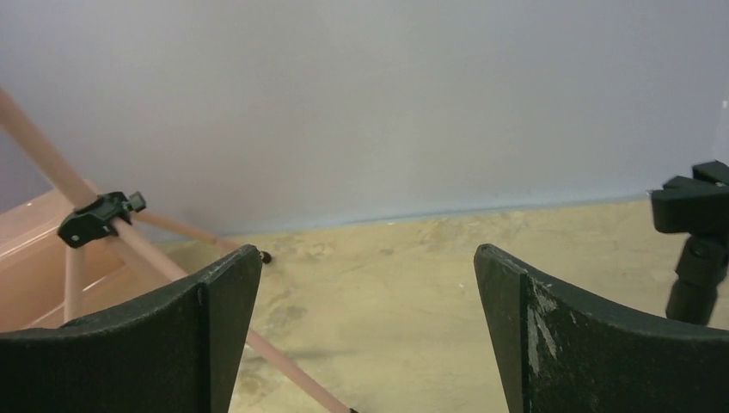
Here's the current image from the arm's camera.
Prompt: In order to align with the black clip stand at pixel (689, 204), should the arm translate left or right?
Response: Right.

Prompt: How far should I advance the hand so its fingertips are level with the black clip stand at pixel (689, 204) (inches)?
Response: 2.2 in.

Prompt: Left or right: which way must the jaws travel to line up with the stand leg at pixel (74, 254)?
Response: Left.

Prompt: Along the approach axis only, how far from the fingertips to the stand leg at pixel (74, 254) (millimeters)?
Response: 97 mm.

